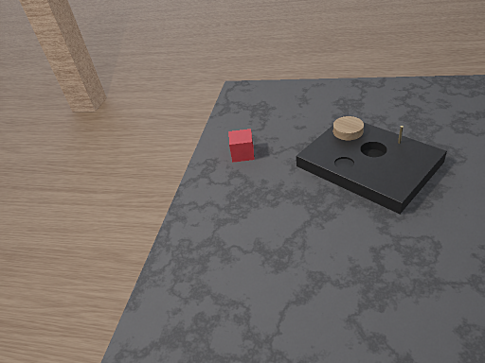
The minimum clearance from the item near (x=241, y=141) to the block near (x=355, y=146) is 7 centimeters.
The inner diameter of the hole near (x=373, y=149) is 4 centimeters.
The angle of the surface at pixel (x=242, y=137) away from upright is 90°.
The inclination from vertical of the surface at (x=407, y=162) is 90°.
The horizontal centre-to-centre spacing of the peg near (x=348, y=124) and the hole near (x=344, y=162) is 8 centimeters.
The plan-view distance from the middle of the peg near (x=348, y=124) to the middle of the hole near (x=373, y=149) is 6 centimeters.
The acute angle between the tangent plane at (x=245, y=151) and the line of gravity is 0°.
